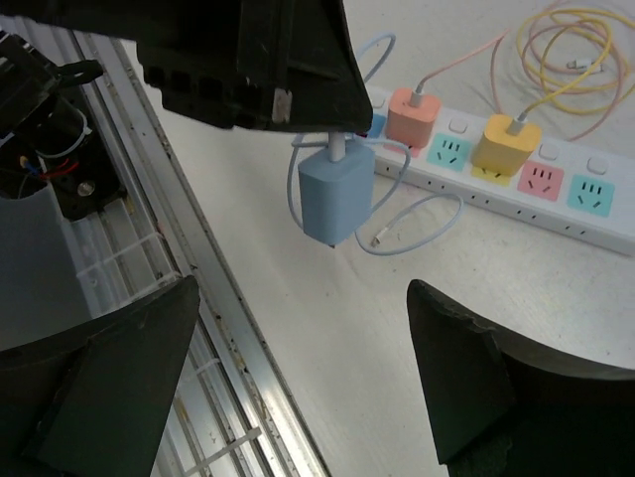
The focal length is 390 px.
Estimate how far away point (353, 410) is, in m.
0.326
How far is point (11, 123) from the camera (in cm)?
34.7
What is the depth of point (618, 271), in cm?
33.9
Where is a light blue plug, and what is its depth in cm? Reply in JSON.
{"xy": [335, 189], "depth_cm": 19.5}
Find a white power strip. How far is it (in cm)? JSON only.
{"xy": [573, 191], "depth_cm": 33.6}
